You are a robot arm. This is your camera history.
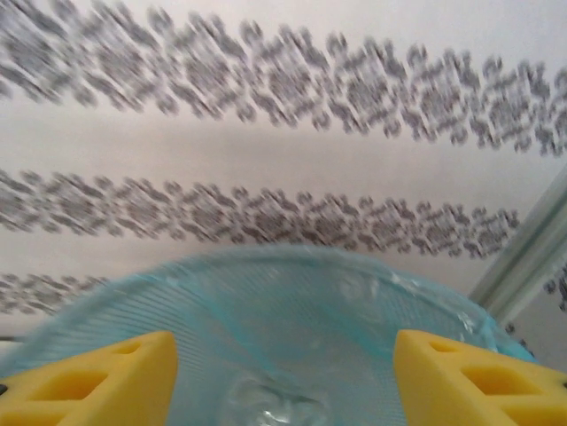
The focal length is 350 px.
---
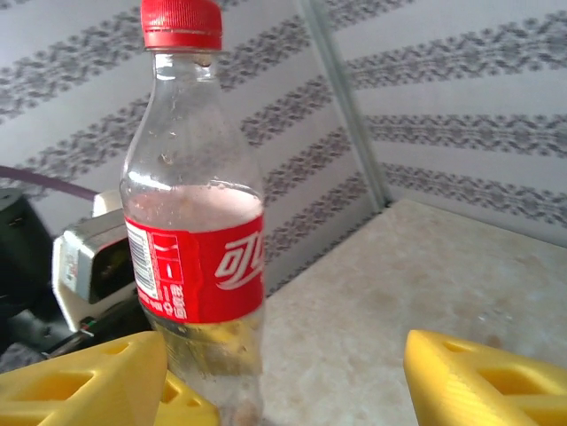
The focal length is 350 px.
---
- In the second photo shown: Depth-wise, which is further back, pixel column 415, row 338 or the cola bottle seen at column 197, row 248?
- the cola bottle seen at column 197, row 248
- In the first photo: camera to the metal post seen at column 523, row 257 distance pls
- approx. 362 mm
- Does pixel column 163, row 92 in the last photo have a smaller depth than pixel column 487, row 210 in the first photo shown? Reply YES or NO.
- YES
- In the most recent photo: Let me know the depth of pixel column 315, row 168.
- approx. 872 mm
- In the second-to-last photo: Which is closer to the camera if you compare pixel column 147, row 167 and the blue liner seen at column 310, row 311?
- the blue liner seen at column 310, row 311
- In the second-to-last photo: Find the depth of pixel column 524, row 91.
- approx. 270 mm
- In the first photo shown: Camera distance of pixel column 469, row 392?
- approx. 61 mm
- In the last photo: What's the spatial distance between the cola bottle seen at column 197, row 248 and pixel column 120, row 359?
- approx. 66 mm
